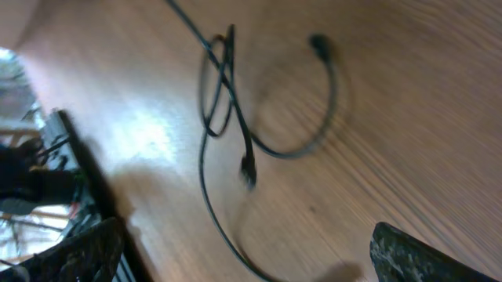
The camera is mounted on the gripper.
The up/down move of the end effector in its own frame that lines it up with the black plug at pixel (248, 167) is 10 cm down.
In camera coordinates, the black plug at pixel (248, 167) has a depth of 33 cm.
